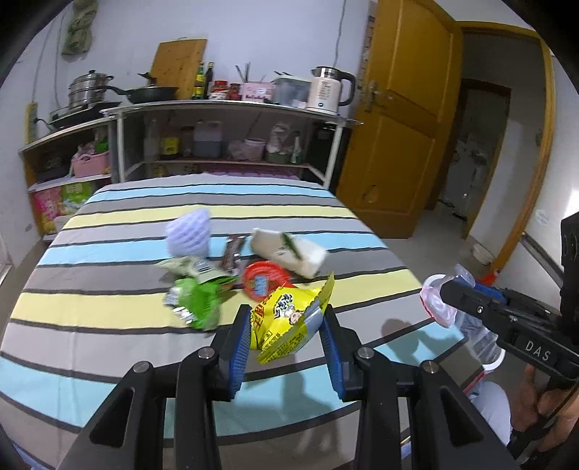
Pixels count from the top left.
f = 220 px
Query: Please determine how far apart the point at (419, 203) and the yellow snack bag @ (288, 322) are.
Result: My estimate is 1723 millimeters.
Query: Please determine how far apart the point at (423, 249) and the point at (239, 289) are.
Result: My estimate is 1760 millimeters.
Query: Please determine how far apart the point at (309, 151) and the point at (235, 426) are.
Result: My estimate is 1409 millimeters.
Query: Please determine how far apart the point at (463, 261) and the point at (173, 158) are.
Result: My estimate is 2373 millimeters.
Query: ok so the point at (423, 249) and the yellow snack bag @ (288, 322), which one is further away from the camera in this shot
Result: The point at (423, 249) is further.
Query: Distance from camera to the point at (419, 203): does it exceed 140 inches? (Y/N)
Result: N
